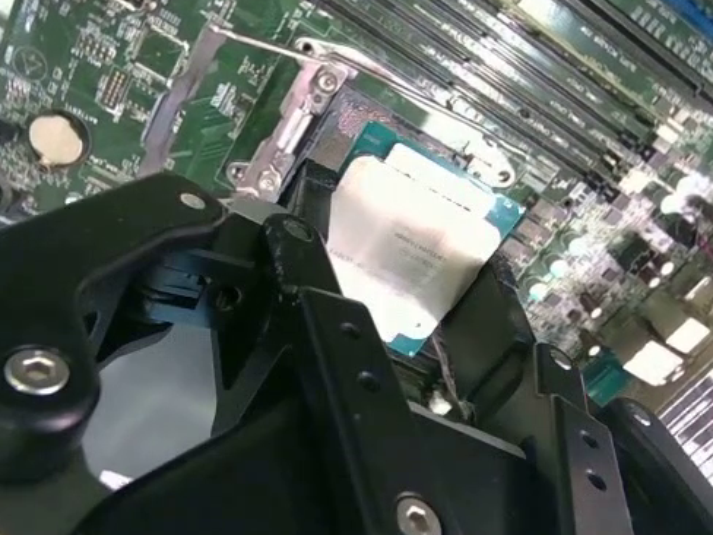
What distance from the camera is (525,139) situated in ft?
0.767

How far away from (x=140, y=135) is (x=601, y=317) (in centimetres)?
22.2

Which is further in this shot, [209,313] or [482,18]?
[482,18]

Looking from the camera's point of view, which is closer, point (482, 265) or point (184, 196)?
point (184, 196)

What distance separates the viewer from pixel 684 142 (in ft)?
0.778

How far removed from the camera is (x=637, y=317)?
0.268m

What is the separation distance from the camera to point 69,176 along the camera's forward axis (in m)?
0.237

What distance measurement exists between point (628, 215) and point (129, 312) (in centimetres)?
22.2

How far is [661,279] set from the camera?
267mm

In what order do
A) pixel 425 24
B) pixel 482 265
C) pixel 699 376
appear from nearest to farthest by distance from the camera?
1. pixel 482 265
2. pixel 425 24
3. pixel 699 376

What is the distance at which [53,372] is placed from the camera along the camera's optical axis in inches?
2.51

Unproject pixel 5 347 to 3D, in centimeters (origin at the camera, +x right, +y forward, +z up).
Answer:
(-3.9, 6.4, -0.9)

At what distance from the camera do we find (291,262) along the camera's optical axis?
0.340 ft

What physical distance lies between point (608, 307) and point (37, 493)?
26.4 centimetres

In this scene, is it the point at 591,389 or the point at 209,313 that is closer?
the point at 209,313

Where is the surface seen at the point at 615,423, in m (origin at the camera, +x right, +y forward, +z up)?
(0.051, 0.113, -0.031)

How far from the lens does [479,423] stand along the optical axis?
12.5 centimetres

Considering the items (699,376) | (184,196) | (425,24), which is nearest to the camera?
(184,196)

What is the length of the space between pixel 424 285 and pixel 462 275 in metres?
0.010

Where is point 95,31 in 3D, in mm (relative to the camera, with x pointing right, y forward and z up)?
(-96, 211, 87)

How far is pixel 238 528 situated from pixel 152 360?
177 millimetres

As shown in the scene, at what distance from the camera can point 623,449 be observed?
0.360 ft

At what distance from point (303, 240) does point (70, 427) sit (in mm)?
61
